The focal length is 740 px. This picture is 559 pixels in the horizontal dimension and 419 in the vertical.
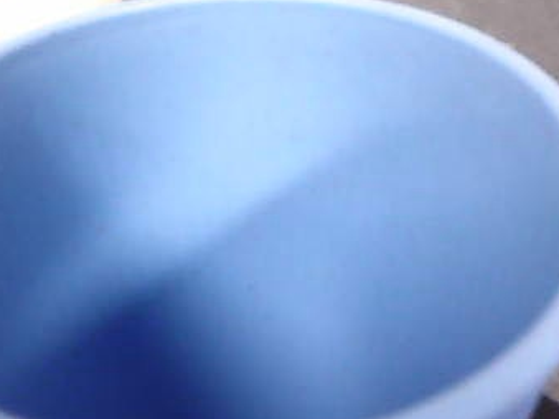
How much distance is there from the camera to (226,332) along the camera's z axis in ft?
0.43

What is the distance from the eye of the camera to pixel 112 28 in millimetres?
104

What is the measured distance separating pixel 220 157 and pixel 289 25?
0.079 ft

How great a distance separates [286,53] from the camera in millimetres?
110

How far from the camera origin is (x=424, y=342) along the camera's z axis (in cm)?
11.2

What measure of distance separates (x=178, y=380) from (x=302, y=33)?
65 millimetres

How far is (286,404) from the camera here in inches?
4.05

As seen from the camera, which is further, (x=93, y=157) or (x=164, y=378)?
(x=164, y=378)

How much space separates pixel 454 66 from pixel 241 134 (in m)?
0.04

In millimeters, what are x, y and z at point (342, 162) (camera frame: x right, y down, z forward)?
(10, -7, 115)

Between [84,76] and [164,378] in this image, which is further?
[164,378]

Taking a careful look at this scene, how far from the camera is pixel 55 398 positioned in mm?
114

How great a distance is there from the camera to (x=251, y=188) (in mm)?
121

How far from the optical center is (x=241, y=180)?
4.76 inches

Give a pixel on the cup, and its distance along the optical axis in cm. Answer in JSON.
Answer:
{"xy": [230, 297], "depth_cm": 13.0}

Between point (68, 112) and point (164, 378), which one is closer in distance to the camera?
point (68, 112)

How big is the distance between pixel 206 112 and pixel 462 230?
42mm

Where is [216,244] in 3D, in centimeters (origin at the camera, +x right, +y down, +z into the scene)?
(-1.1, 0.6, 12.6)
